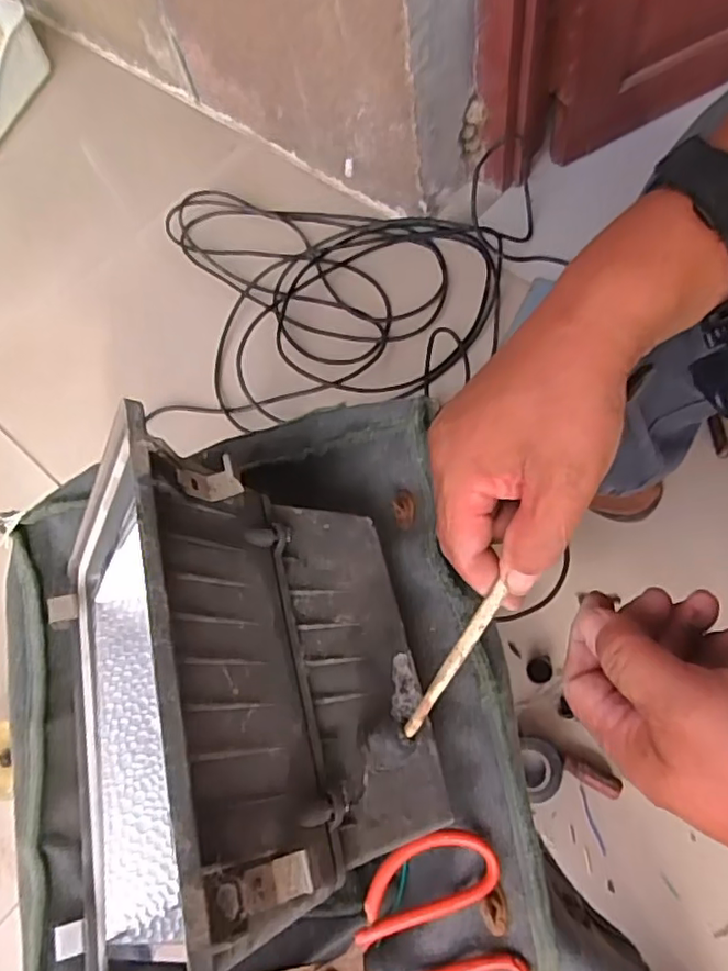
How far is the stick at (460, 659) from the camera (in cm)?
31.5
